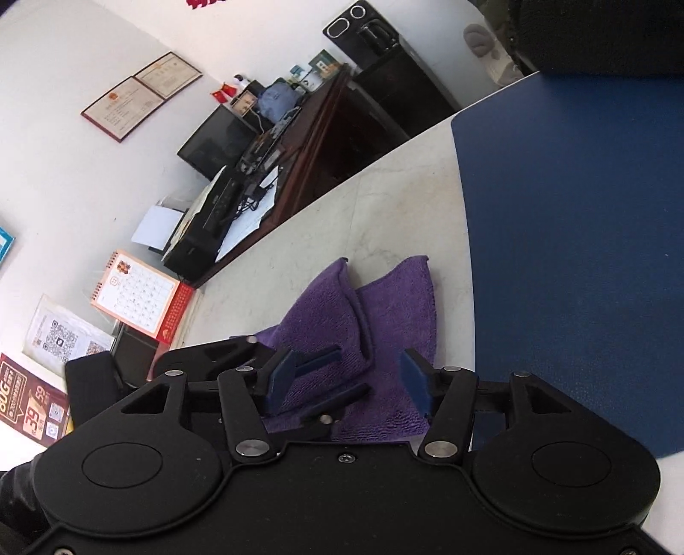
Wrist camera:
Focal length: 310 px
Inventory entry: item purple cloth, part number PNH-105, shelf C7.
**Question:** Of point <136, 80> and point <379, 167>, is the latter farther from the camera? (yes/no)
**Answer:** No

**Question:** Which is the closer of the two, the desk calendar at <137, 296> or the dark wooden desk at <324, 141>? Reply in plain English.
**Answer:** The nearer one is the desk calendar.

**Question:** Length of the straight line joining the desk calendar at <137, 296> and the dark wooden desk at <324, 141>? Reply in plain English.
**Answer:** That's roughly 31 in.

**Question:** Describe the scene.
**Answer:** A black gripper is over a pale table holding a purple cloth and a large blue mat. Behind it, a dark wooden desk carries a monitor, a printer-like black machine and assorted clutter. Framed certificates hang on the white wall, and a calendar stands at the left.

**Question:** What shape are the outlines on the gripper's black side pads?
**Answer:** Oval

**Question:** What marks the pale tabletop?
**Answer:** Faint grey marbling

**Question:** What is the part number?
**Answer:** The part number is PNH-105.

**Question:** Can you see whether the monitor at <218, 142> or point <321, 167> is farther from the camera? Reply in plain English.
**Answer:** Farther: the monitor at <218, 142>

